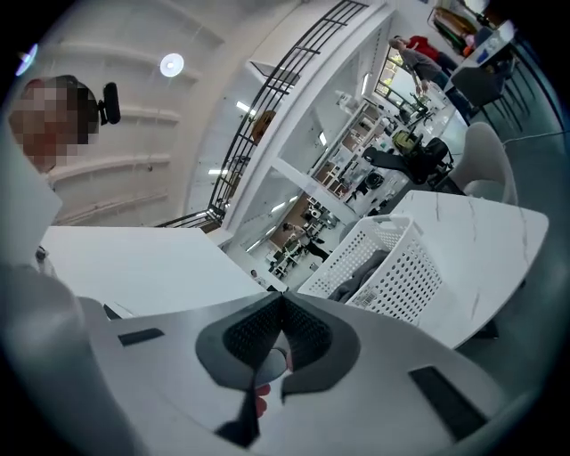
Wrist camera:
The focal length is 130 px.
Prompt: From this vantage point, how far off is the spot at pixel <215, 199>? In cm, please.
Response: 437.9 centimetres

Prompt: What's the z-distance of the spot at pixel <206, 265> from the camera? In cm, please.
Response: 124.5 centimetres

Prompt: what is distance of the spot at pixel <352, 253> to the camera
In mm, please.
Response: 450 millimetres

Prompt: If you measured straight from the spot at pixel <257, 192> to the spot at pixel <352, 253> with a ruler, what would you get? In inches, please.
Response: 126.0 inches

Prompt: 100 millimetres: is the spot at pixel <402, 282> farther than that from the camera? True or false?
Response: True

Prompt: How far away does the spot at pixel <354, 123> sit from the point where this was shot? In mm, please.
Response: 2112 millimetres

